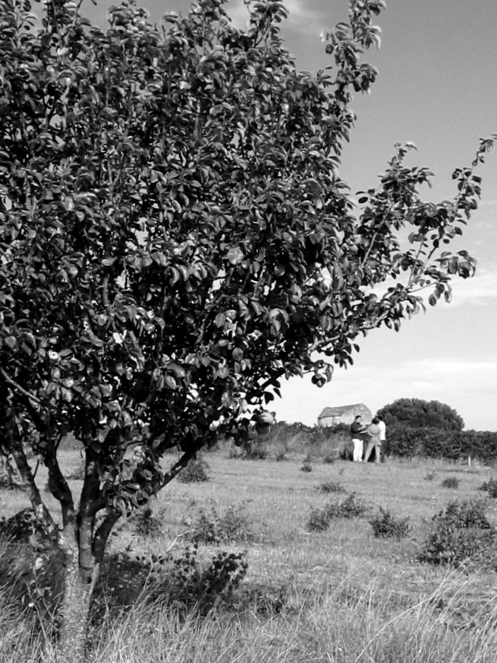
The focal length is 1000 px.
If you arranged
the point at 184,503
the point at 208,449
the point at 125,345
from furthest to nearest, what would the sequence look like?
1. the point at 184,503
2. the point at 208,449
3. the point at 125,345

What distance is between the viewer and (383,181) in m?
8.52

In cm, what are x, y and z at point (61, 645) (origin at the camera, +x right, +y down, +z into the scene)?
(-149, 248, 811)

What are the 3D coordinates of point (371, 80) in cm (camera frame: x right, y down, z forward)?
(107, -218, 857)

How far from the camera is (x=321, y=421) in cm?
7519

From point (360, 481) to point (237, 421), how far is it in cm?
2937

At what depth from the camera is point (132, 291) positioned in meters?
7.80

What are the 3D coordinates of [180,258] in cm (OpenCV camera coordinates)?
(-49, -53, 716)

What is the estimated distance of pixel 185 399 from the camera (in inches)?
323

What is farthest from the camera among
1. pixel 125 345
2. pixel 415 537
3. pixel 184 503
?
pixel 184 503

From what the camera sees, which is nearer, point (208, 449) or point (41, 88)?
point (41, 88)

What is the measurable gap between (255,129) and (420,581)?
840 cm

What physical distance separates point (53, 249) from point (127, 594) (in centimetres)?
453

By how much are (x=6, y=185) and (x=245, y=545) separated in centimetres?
1147

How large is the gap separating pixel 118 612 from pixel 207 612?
3.11 ft

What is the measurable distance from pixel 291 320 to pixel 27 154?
2589mm

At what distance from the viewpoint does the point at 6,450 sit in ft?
28.3

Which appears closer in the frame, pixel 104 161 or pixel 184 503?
pixel 104 161

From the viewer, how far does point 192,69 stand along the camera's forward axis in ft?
25.5

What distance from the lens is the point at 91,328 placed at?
7475mm

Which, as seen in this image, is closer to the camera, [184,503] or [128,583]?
[128,583]

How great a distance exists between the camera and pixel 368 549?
18.0m

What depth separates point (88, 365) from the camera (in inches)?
292
